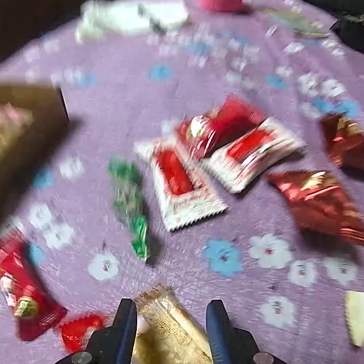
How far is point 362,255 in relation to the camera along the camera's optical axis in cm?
14.7

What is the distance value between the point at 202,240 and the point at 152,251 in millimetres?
30

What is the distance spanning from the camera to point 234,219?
16.6 cm

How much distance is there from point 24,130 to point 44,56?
231 millimetres

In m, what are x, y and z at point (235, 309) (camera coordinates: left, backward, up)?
(-0.029, -0.132, -0.067)

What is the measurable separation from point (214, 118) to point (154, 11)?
1.160 feet

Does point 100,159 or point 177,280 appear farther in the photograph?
point 100,159

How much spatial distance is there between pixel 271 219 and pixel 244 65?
0.191m

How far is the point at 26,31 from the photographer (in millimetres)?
1038

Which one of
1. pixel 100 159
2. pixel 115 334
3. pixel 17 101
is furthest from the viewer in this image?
pixel 17 101

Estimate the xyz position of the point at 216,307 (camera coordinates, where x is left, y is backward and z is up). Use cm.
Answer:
(-1.5, -10.4, -5.2)

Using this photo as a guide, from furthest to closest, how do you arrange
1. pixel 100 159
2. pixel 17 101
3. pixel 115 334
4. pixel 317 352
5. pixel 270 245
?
pixel 17 101 > pixel 100 159 > pixel 270 245 > pixel 317 352 > pixel 115 334

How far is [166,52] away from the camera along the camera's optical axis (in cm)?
30.8

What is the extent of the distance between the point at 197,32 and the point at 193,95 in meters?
0.173

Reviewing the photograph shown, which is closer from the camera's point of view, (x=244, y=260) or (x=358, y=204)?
(x=244, y=260)

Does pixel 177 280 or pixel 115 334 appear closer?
pixel 115 334

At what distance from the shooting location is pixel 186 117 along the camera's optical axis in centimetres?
22.6

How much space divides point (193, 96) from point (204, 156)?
3.18 inches

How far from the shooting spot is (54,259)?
0.502 feet

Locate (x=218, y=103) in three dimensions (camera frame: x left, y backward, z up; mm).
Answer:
(-33, -235, 71)

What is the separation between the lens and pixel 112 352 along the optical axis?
0.073 metres

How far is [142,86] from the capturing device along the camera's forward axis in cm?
26.0

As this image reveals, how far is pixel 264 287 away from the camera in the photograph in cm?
13.9
